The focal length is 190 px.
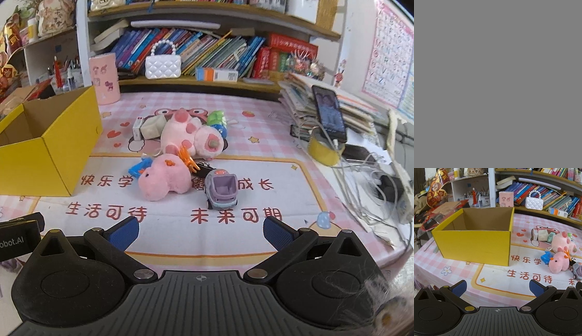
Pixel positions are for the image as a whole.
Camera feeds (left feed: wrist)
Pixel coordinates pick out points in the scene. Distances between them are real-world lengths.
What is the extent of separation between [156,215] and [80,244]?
190 mm

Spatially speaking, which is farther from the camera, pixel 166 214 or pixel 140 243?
pixel 166 214

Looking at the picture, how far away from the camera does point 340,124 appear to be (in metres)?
0.354

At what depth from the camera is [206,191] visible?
0.279 meters

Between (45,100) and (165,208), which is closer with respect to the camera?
(165,208)

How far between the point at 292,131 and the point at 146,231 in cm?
43.2

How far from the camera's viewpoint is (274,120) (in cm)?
50.5

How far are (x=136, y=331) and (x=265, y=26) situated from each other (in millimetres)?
898

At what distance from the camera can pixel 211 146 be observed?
31.4 centimetres

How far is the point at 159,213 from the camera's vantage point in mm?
263

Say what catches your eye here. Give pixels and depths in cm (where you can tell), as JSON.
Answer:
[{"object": "phone", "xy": [328, 113], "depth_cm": 36.6}, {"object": "bigger pink plush", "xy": [191, 137], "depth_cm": 30.8}, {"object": "blue toy", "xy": [140, 166]}, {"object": "tape roll", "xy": [324, 151], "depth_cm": 35.2}, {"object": "small pink plush", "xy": [162, 181], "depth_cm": 26.1}, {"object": "purple toy car", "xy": [222, 190], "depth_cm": 26.5}]

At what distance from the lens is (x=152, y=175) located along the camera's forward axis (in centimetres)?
25.8

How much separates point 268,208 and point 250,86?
0.502 m

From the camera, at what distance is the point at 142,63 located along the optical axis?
609 millimetres

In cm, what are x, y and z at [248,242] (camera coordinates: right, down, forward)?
(6.3, 9.2, 23.6)

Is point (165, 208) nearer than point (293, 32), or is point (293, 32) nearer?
point (165, 208)

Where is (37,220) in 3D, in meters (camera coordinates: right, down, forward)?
(-0.149, 0.045, 0.126)

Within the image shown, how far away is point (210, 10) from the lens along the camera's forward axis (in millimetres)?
504
